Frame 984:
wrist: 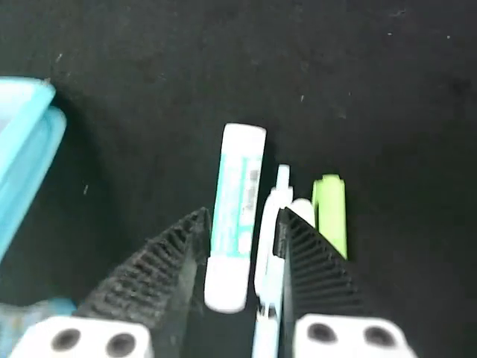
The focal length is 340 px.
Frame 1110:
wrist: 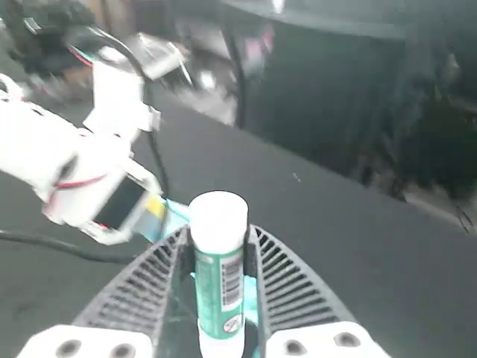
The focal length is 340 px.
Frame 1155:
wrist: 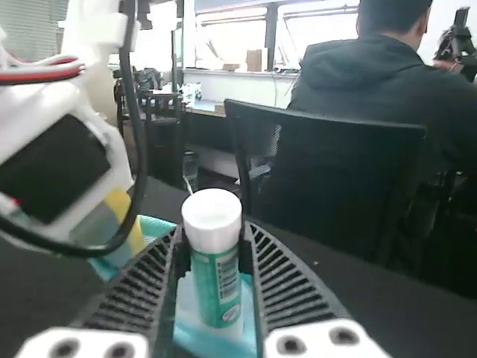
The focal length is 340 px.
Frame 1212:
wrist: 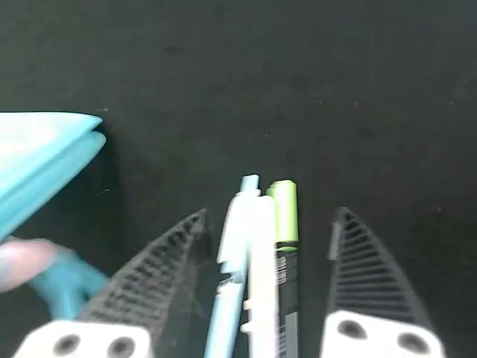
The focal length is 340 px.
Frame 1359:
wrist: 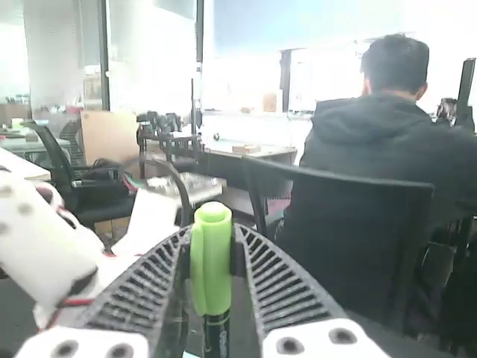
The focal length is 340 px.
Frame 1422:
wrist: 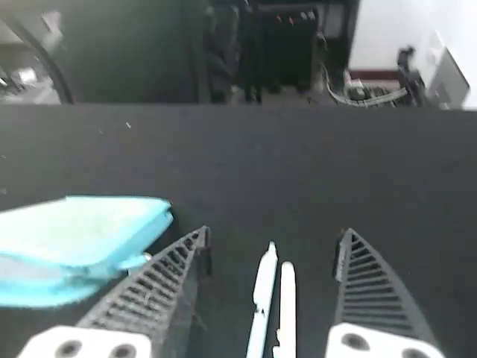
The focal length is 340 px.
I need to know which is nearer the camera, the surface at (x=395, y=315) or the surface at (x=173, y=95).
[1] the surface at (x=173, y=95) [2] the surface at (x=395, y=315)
[2]
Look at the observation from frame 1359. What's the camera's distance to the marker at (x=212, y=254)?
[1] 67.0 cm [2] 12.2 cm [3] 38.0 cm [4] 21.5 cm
[2]
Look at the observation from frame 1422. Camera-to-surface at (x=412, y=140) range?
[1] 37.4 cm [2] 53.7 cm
[1]
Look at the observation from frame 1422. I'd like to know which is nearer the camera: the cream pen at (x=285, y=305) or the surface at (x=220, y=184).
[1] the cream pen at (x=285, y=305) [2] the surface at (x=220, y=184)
[1]
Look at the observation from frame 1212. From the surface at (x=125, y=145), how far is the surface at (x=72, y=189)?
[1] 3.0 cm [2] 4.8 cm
[2]
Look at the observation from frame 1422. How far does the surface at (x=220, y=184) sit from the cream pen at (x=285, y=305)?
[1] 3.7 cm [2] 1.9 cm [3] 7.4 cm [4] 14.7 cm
[4]
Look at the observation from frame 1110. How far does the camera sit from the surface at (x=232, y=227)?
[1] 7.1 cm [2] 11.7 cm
[2]
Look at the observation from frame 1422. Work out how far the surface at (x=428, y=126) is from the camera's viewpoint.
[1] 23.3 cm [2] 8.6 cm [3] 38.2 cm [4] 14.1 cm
[3]
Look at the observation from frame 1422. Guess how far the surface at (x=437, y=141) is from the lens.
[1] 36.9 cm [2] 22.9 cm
[1]
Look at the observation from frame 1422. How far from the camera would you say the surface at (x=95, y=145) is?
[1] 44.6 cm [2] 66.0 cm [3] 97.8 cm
[1]
